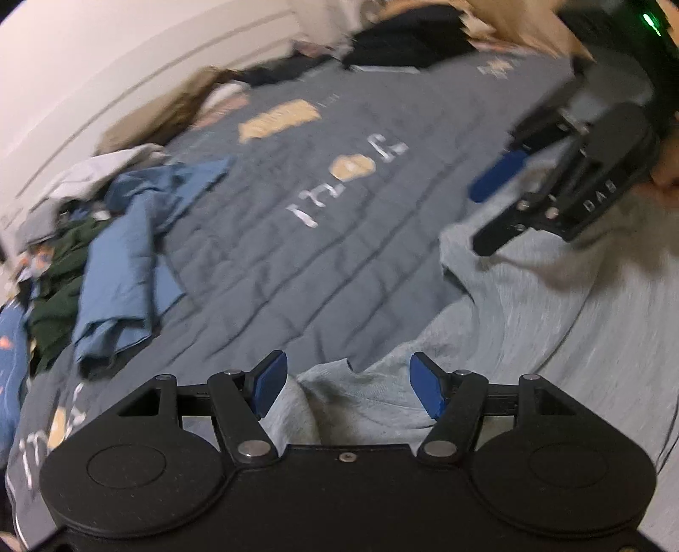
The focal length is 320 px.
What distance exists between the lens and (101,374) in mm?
287

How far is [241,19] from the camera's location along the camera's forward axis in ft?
3.70

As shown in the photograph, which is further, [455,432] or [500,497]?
[455,432]

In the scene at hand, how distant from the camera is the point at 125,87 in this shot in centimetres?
96.1

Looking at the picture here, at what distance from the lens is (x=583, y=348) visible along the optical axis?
16.5 centimetres

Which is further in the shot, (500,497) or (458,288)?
(458,288)

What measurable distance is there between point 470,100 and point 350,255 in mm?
392

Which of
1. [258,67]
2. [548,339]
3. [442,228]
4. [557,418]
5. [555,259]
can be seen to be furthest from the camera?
[258,67]

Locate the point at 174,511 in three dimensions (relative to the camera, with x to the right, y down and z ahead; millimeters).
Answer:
(-29, 39, 37)

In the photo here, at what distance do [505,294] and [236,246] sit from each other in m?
0.30

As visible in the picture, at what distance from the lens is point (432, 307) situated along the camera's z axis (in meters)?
0.24

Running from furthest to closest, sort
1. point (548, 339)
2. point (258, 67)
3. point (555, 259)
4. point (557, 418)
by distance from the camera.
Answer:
point (258, 67) → point (555, 259) → point (548, 339) → point (557, 418)

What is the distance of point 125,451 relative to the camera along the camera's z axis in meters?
0.05

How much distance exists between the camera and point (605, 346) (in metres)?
0.16

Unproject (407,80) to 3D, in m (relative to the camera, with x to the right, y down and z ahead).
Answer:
(0.135, -0.461, 0.619)

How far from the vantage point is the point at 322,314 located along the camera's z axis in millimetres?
261

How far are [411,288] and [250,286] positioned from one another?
15.9 cm

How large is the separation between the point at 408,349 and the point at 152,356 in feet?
0.86

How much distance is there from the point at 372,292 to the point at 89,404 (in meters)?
0.36

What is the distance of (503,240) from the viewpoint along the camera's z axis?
0.18 m

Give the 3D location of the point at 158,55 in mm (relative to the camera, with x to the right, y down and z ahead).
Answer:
(-877, -1038, 982)

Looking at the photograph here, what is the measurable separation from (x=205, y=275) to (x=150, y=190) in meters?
0.30

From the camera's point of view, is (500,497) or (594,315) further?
(594,315)
